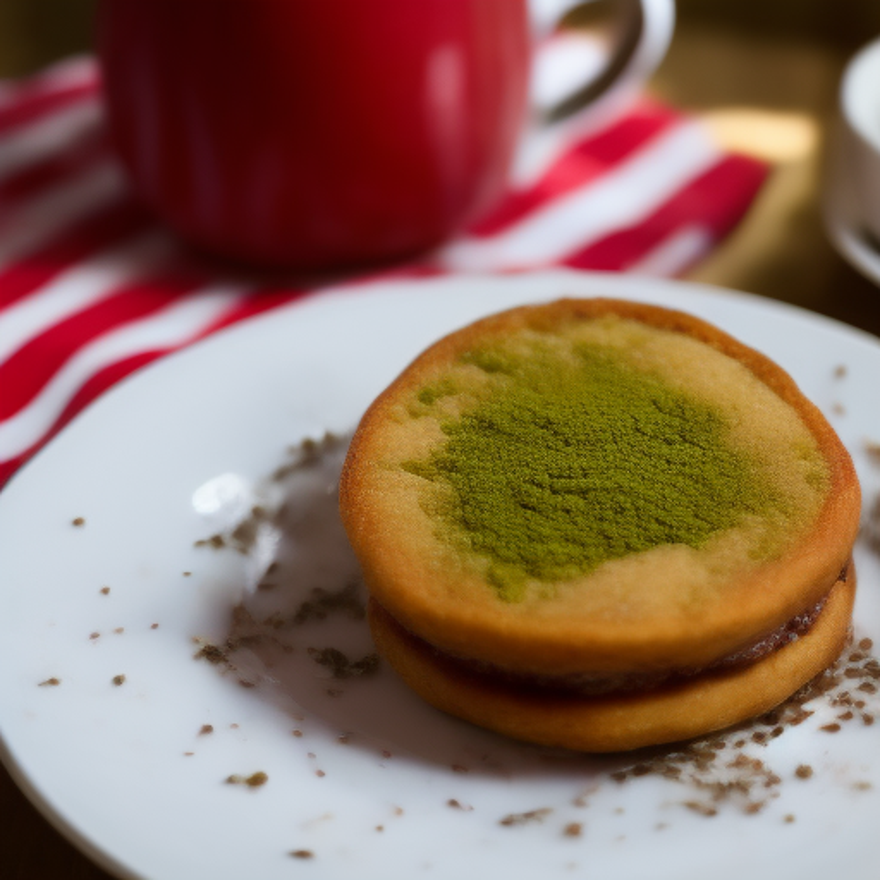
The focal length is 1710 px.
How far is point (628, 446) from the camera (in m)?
0.249
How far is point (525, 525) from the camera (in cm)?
23.7
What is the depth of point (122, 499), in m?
0.260
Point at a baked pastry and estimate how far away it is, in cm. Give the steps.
Location: (604, 526)
Endpoints: (341, 485), (851, 568)
Size in pixels = sqrt((851 - 341)^2 + (568 - 485)^2) = 517 px
Physical size: about 7.2 cm
Depth = focal length * physical size / size in pixels = 1710 * 7.2 / 517 = 23.8 cm
